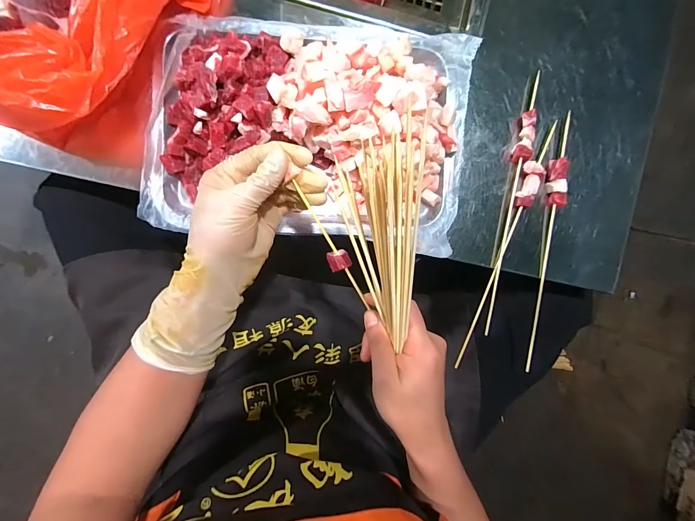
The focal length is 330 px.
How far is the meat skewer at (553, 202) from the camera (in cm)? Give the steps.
Endpoints: (570, 111), (526, 371)
Actual span ≈ 30.1 cm
Span in the image = √((570 − 526)² + (371 − 111)²) = 264 px
Distance = focal length × actual span / span in the image = 330 × 30.1 / 264 = 37.6 cm
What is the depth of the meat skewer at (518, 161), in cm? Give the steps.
Endpoints: (539, 71), (486, 334)
Actual span ≈ 29.9 cm
Span in the image = √((539 − 486)² + (334 − 71)²) = 268 px
Distance = focal length × actual span / span in the image = 330 × 29.9 / 268 = 36.8 cm
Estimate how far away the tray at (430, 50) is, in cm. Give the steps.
Endpoints: (152, 116), (462, 147)
Actual span ≈ 29.7 cm
Span in the image = √((462 − 152)² + (147 − 116)²) = 312 px
Distance = focal length × actual span / span in the image = 330 × 29.7 / 312 = 31.4 cm
